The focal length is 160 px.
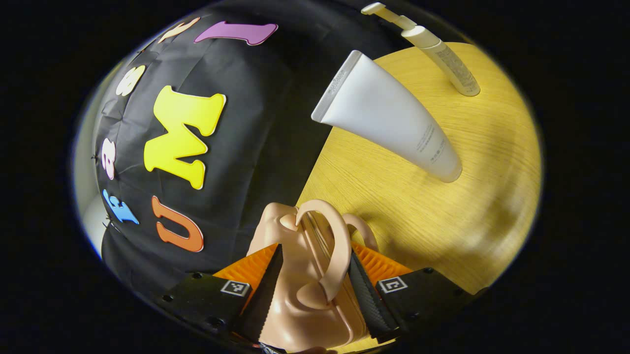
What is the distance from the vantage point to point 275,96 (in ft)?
1.261

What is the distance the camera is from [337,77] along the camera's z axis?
65mm

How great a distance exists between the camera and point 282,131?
43.7cm

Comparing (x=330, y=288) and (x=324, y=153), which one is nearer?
(x=330, y=288)

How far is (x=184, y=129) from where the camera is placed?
338 mm

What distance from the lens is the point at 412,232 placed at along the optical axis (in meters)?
0.163

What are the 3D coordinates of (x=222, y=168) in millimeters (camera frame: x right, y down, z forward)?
(-280, -37, 428)

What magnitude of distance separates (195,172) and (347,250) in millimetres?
514

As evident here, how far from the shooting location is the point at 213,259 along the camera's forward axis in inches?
21.28

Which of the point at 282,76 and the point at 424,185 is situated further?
the point at 282,76

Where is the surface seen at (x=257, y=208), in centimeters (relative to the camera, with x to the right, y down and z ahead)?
(-19.4, 11.5, 51.4)

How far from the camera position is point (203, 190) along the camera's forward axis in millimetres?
435

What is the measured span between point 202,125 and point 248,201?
32.1 centimetres

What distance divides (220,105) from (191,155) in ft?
0.645

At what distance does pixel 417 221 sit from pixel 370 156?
0.554 ft

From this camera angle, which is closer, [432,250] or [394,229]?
[432,250]

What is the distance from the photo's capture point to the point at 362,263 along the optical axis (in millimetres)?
89
